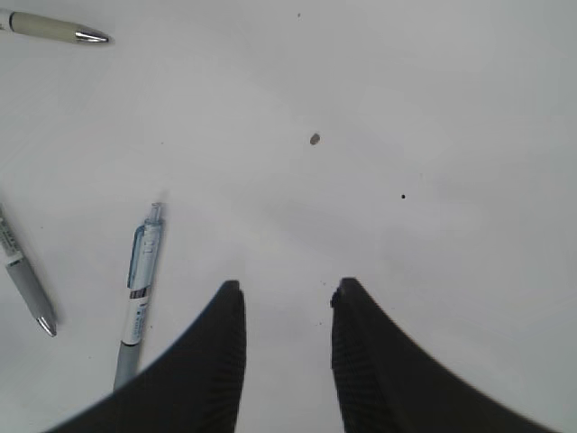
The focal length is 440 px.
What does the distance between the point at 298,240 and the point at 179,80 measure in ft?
0.395

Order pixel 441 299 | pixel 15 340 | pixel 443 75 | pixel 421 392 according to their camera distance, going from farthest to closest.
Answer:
pixel 15 340
pixel 441 299
pixel 443 75
pixel 421 392

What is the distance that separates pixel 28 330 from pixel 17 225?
7.5cm

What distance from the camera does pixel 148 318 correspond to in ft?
0.971

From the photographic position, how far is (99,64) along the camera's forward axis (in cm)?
26.6

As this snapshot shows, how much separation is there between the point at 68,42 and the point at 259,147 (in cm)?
12.8

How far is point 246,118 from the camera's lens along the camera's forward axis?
0.265m

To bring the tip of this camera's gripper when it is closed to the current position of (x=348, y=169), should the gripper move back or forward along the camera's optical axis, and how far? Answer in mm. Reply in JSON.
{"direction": "forward", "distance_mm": 145}

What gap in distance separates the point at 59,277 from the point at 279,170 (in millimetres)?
163

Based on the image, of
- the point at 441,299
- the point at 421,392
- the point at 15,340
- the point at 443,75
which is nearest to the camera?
the point at 421,392

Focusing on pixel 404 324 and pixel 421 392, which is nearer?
pixel 421 392

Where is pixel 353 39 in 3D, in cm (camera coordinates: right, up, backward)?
(3.6, 9.0, -25.2)

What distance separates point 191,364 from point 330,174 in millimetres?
200

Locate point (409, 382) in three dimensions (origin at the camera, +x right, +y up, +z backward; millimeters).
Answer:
(19, -29, -72)

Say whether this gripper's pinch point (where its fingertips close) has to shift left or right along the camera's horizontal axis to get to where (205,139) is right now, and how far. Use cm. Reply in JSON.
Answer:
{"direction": "left", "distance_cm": 5.1}

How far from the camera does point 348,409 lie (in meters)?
0.099

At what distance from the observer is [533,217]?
0.263 metres

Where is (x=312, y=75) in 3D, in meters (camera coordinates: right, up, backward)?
(0.013, 0.072, -0.257)

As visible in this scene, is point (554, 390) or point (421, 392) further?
point (554, 390)

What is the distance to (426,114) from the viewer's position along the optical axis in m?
0.256

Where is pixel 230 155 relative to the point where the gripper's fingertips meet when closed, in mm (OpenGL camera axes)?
(-36, 52, -149)

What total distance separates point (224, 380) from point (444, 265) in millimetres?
214

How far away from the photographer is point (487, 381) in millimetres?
286

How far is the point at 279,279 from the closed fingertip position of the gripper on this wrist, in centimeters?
16.4

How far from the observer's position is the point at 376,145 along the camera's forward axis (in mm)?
262

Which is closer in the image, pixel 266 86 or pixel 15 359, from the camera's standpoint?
pixel 266 86

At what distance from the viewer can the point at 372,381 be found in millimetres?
74
